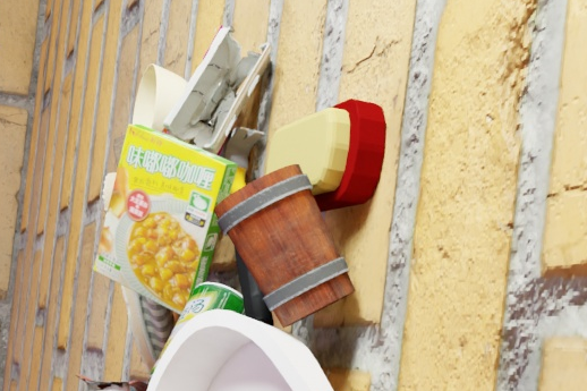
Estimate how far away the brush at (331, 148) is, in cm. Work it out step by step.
Edge pixels: (265, 154), (384, 154)
Real size across the line of sight: about 10.3 cm
Size in pixels = 384 - 265 = 119 px
Focal length: about 1040 px
Depth = focal length * real size / size in pixels = 1040 * 10.3 / 119 = 90.0 cm
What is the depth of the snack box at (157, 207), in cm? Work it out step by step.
Edge pixels: (183, 141), (139, 294)
Real size across the line of sight: about 16.8 cm
Size in pixels = sqrt((183 - 139)^2 + (294 - 141)^2) = 159 px
Depth = focal length * real size / size in pixels = 1040 * 16.8 / 159 = 109.9 cm
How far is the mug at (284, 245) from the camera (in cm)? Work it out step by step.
Edge pixels: (253, 180), (318, 311)
Real size across the line of sight: about 12.1 cm
Size in pixels = sqrt((318 - 253)^2 + (311 - 180)^2) = 146 px
Depth = focal length * real size / size in pixels = 1040 * 12.1 / 146 = 86.2 cm
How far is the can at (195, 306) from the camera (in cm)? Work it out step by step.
Edge pixels: (162, 347), (244, 307)
Real size across the line of sight: about 9.1 cm
Size in pixels = sqrt((244 - 162)^2 + (347 - 307)^2) = 91 px
Depth = focal length * real size / size in pixels = 1040 * 9.1 / 91 = 104.0 cm
